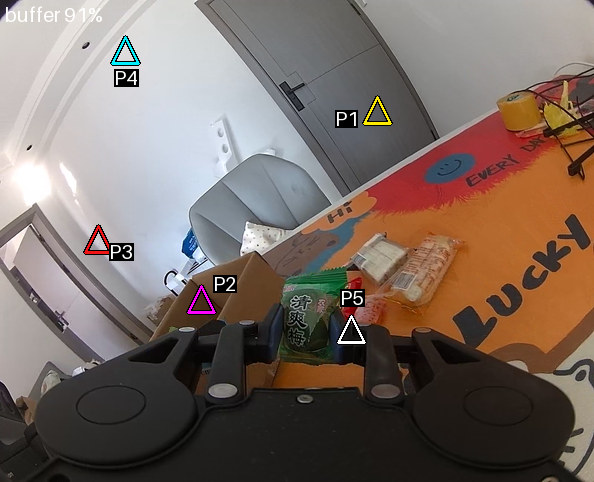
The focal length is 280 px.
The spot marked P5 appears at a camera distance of 101 millimetres.
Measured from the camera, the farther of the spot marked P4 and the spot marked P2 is the spot marked P4.
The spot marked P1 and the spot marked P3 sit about 2711 millimetres from each other.
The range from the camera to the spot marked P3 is 2177 millimetres.
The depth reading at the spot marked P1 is 1705 millimetres.
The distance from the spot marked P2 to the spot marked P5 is 362 millimetres.
